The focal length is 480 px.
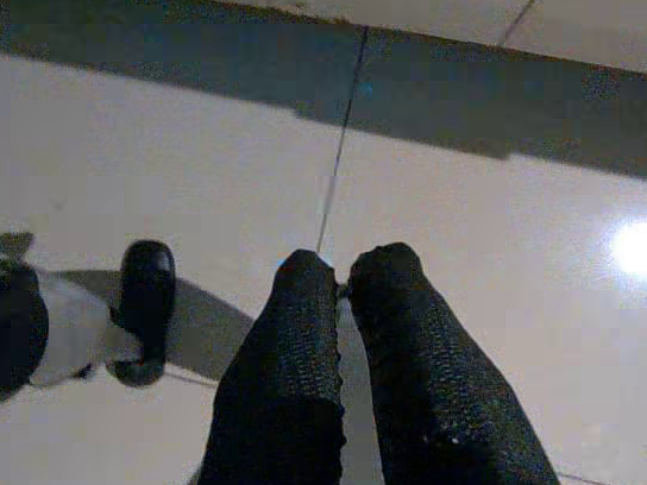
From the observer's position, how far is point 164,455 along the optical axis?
0.63 m

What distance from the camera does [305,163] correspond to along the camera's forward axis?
2.043 ft

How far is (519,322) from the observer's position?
0.62 m

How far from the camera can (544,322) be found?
622mm

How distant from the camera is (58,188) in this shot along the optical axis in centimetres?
63.7

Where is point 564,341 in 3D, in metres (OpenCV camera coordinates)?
(0.306, 0.126, 0.622)

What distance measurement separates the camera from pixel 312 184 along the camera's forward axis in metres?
0.62

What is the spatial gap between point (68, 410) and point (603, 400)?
693 millimetres

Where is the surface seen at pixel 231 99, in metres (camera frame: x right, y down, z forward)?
(-0.122, -0.189, 0.626)

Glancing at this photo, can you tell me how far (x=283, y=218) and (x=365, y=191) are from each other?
11.1cm

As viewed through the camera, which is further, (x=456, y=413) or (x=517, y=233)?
(x=517, y=233)

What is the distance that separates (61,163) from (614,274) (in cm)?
73.9

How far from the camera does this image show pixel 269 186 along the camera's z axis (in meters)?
0.62

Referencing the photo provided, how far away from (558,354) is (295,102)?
18.40 inches

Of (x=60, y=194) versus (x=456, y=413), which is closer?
(x=456, y=413)

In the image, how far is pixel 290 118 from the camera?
0.62m

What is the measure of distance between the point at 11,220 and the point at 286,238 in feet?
1.23

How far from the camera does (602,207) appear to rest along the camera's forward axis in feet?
2.02

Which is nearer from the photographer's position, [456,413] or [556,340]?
[456,413]

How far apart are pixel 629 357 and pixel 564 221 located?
0.19 m

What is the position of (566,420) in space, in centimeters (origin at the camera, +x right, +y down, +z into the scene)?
(30.9, 22.6, 62.4)
